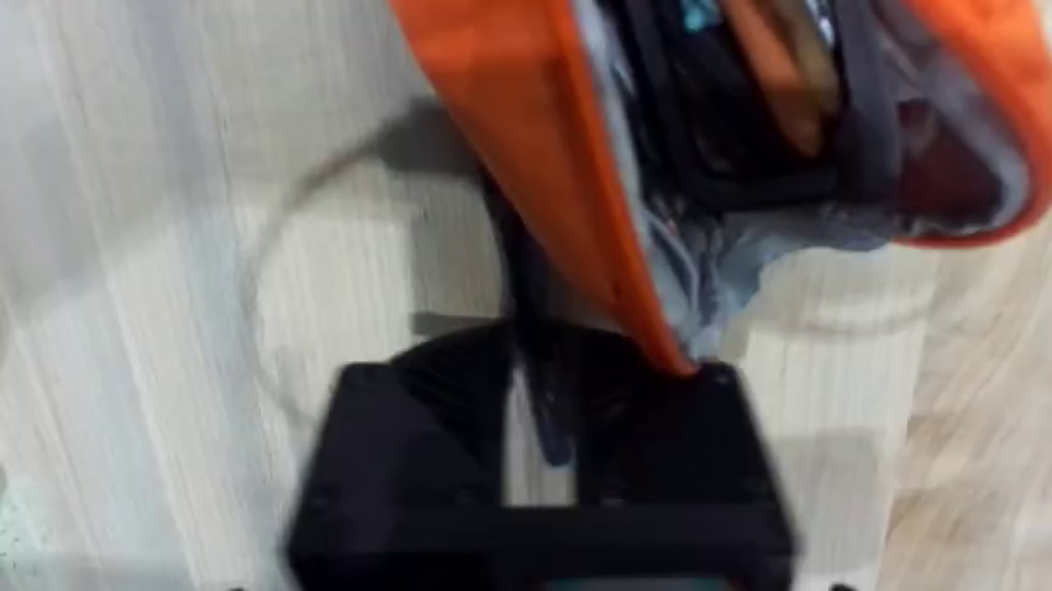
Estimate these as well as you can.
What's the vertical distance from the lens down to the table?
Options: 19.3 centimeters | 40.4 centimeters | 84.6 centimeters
19.3 centimeters
